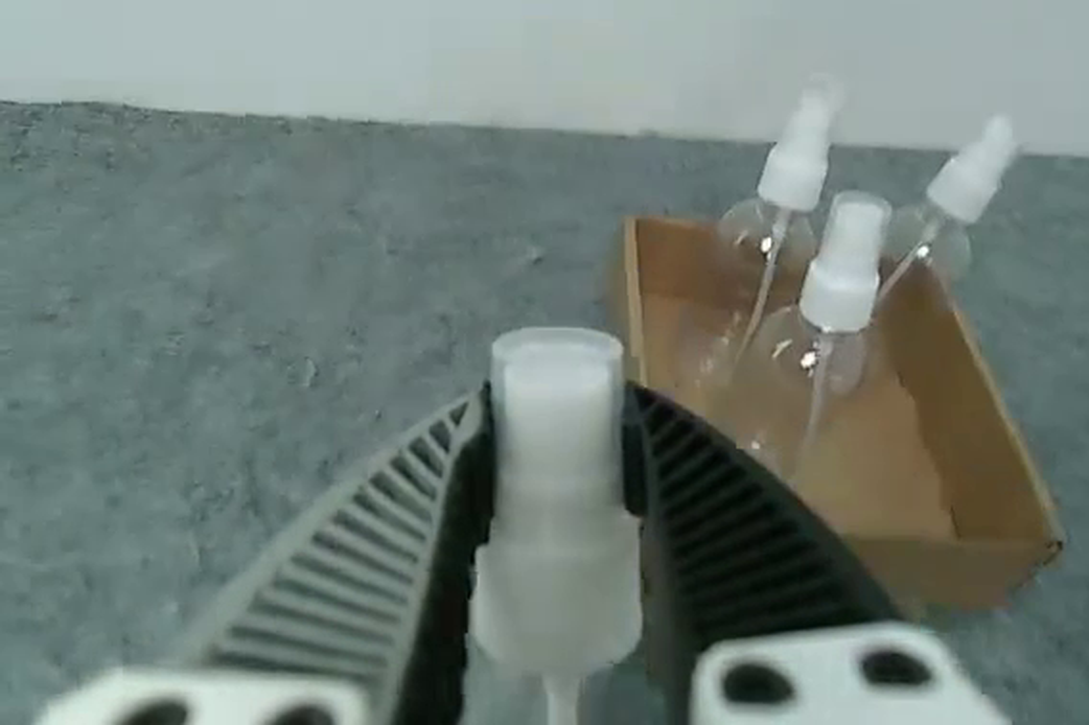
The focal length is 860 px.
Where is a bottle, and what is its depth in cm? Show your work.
Location: (802, 361)
Edge pixels: (782, 309), (865, 357)
Size in pixels = √((865 − 782)² + (357 − 309)²) = 96 px
Physical size ≈ 3.4 cm
Distance = focal length × physical size / size in pixels = 860 × 3.4 / 96 = 30.5 cm
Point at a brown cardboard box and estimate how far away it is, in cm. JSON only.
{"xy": [930, 486], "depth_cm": 38.3}
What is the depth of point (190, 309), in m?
0.38
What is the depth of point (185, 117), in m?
0.47
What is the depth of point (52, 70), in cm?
44.6
